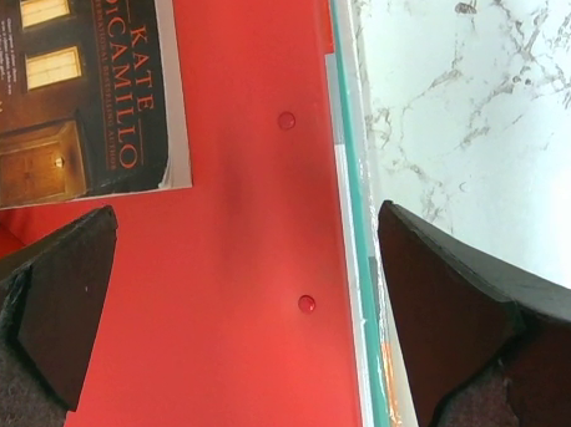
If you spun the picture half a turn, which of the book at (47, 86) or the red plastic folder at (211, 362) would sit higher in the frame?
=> The red plastic folder
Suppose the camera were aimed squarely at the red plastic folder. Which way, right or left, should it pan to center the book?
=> Left
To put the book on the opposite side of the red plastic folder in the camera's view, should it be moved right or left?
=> Right
